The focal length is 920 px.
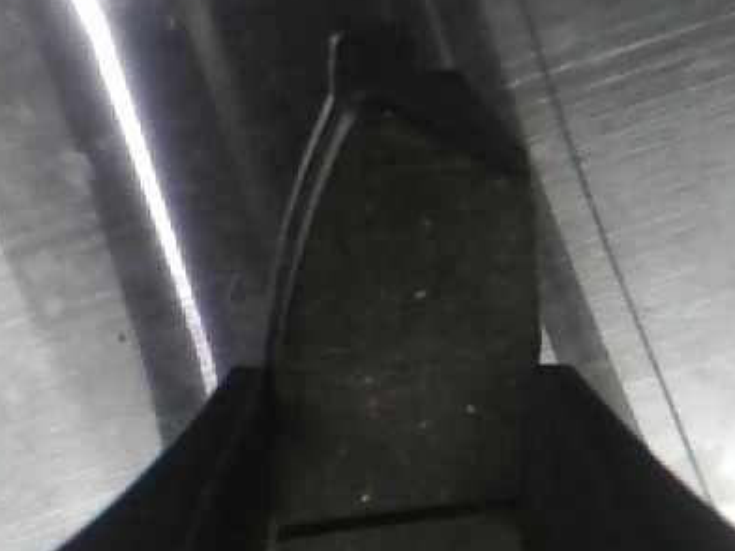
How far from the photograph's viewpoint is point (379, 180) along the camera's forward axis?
0.345 ft

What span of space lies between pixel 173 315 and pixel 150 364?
1.1 centimetres

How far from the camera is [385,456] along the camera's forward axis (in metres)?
0.120

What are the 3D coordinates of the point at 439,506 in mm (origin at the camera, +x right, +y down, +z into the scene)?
(9, 29, 121)

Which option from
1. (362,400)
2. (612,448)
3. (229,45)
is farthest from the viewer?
(229,45)

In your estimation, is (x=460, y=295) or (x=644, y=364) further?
(x=644, y=364)

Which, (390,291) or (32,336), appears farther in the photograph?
(32,336)

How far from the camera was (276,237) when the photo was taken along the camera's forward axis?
0.191m

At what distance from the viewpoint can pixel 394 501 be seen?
121 millimetres

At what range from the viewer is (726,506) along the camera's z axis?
20.8 cm

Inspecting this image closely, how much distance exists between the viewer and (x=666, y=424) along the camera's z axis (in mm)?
202

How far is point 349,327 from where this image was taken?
0.373 ft

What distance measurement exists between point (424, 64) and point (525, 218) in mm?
81

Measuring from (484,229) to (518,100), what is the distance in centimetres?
8.3

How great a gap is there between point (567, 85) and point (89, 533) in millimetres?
134

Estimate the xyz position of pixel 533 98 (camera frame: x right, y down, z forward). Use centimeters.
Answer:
(3.3, -3.6, 18.3)

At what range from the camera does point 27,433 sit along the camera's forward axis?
194 millimetres

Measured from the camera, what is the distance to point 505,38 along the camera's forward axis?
180 mm

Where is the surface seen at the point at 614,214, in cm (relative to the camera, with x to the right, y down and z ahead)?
(5.1, -1.3, 19.0)

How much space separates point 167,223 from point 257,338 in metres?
0.030

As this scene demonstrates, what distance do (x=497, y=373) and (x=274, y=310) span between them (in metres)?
0.029

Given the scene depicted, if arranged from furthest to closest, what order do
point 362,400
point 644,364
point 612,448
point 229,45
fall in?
1. point 644,364
2. point 229,45
3. point 362,400
4. point 612,448

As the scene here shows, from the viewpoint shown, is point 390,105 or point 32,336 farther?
point 32,336
